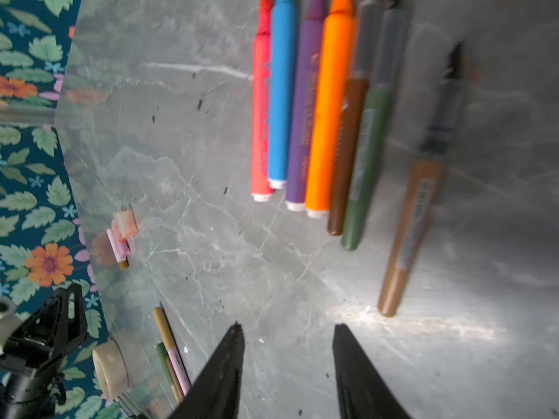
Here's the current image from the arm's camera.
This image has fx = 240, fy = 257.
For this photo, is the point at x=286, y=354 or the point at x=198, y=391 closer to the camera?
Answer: The point at x=198, y=391.
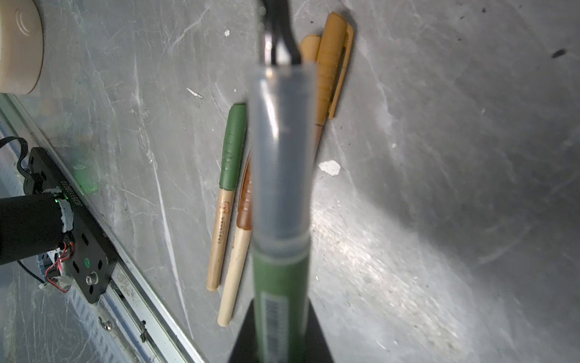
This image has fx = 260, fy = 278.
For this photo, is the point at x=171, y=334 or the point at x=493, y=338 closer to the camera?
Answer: The point at x=493, y=338.
